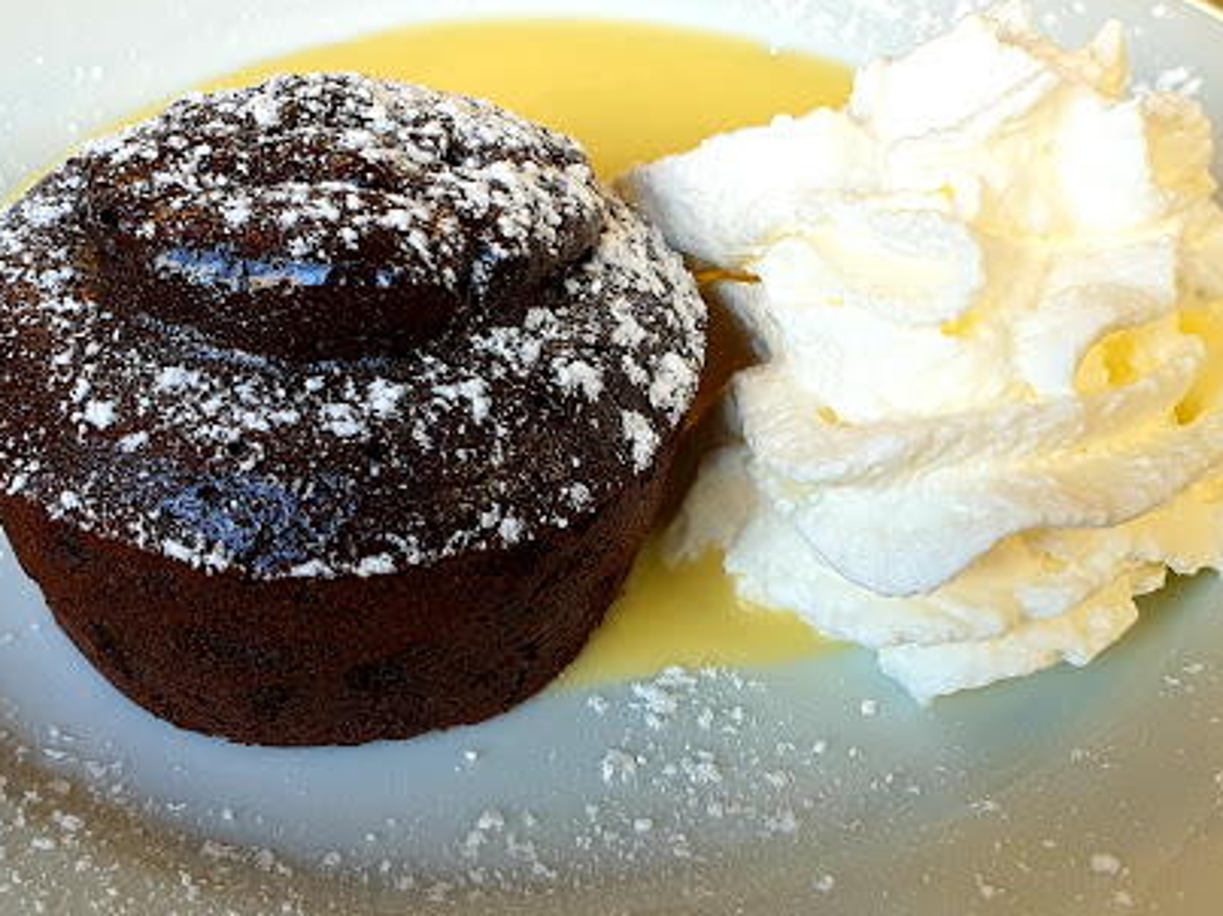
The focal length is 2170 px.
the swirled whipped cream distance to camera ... 219 millimetres
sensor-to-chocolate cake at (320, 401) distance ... 208 millimetres
